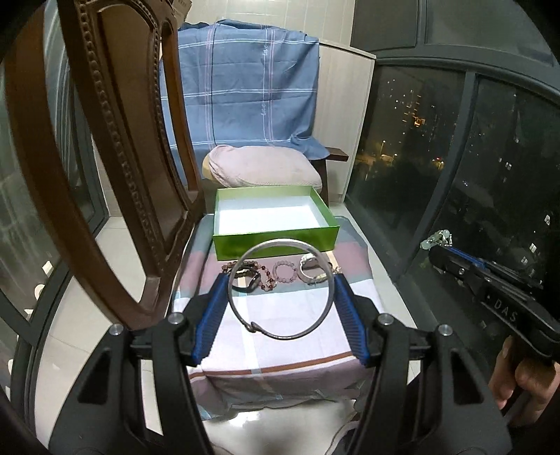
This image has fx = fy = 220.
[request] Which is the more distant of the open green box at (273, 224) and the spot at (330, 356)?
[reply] The open green box at (273, 224).
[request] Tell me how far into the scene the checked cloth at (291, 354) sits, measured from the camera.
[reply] 30 centimeters.
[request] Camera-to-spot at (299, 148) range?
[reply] 110 centimeters.
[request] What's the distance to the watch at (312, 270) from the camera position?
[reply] 45 centimeters.
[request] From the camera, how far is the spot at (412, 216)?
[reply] 90 centimeters.
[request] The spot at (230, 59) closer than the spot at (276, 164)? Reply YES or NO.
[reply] NO.
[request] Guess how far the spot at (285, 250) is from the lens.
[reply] 48 centimeters.
